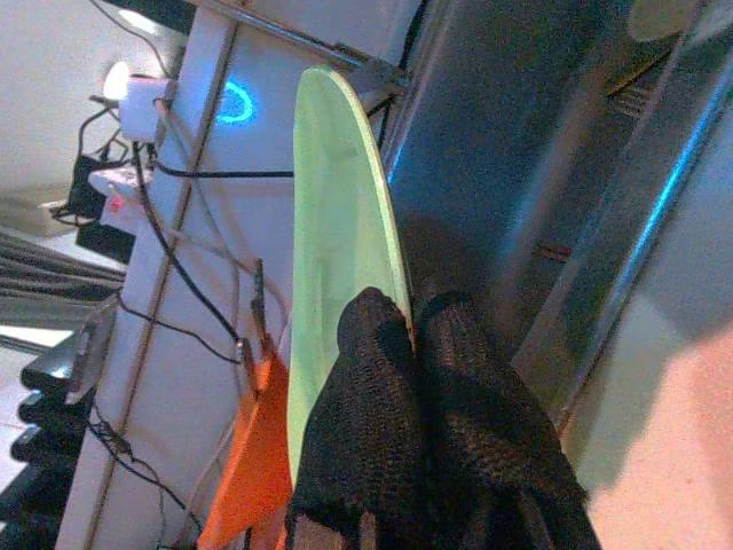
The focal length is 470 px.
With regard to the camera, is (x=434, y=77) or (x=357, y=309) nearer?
(x=357, y=309)

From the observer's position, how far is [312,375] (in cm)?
25.0

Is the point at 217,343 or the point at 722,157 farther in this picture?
the point at 217,343

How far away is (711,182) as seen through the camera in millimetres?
114

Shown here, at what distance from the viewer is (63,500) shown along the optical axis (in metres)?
0.68

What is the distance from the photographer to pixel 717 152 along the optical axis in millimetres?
115

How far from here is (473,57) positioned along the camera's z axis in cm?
45.4

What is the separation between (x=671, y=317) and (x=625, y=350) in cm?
1.5

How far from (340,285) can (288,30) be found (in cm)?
36.7

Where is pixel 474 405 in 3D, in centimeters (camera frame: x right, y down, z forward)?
(1.5, 1.7, 6.4)

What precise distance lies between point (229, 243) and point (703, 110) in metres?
0.50

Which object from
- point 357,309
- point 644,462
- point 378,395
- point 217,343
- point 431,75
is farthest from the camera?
point 217,343

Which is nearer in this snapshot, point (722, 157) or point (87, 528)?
point (722, 157)

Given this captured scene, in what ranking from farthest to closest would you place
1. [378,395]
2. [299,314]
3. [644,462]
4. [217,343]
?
[217,343]
[299,314]
[644,462]
[378,395]

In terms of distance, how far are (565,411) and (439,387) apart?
0.09m

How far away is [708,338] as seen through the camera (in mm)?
105

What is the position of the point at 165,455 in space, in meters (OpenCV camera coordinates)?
(-0.269, 0.237, 0.620)

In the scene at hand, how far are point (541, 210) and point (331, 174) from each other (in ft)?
1.08

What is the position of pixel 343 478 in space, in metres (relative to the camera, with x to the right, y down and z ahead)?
(-0.003, 0.025, 0.057)

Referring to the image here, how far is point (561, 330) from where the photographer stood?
0.478 ft

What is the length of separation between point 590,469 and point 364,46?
0.53 m

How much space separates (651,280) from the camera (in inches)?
4.86

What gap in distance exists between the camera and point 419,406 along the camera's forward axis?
0.223 ft
